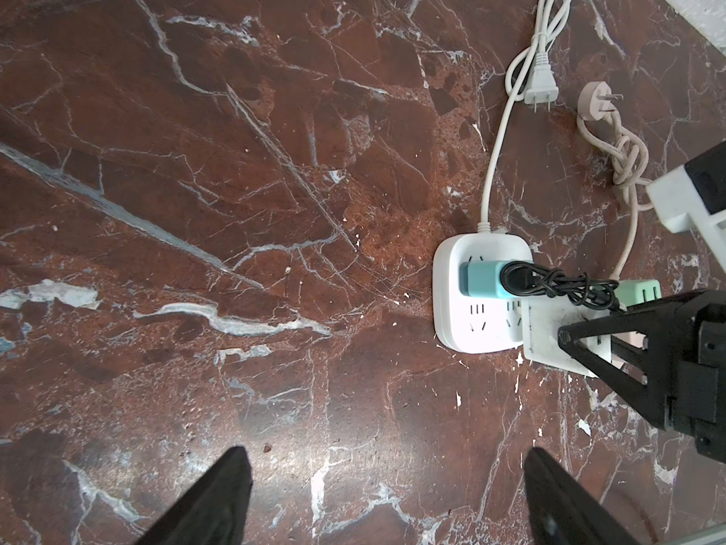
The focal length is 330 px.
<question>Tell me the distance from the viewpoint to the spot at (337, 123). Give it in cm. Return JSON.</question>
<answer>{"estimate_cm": 27.2}</answer>
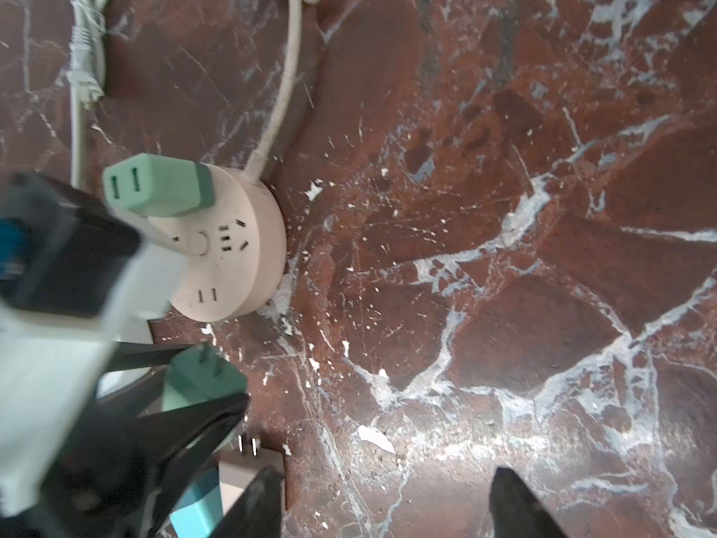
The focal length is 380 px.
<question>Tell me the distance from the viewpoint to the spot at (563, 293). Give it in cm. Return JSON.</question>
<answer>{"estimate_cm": 19.5}</answer>
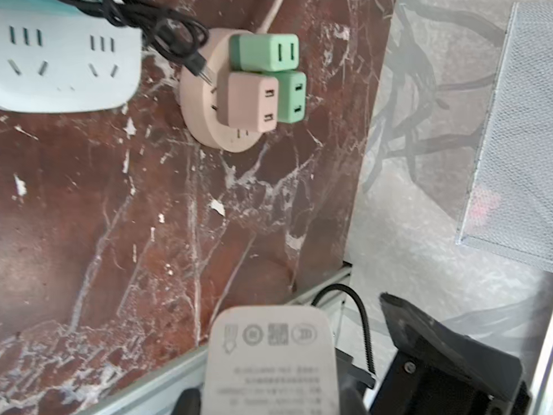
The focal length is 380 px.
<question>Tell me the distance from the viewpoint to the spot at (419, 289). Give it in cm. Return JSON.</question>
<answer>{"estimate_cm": 74.2}</answer>
